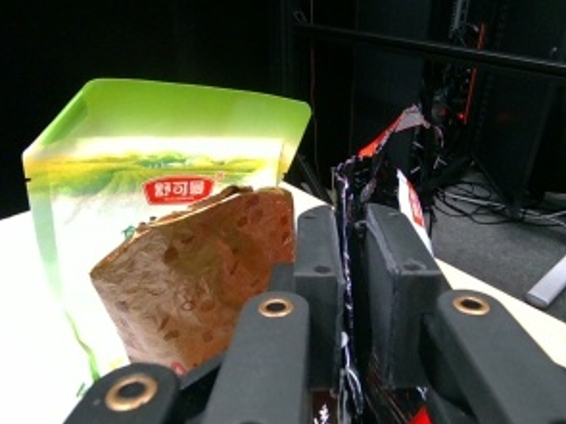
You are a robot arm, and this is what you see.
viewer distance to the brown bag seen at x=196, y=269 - 17 cm.
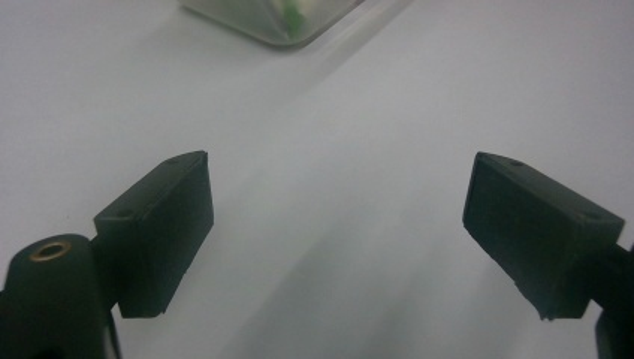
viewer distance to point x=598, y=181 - 15 cm.
